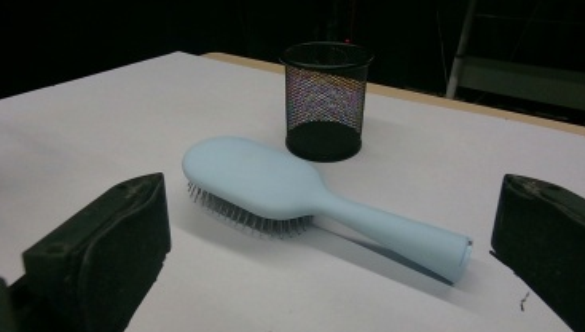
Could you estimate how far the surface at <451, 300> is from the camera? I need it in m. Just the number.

0.212

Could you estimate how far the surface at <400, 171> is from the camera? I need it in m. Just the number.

0.333

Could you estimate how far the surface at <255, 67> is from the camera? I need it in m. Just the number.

0.677

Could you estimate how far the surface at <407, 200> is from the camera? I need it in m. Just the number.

0.295

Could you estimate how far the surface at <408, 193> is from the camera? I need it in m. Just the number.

0.304

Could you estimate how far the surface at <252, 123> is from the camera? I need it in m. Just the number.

0.425

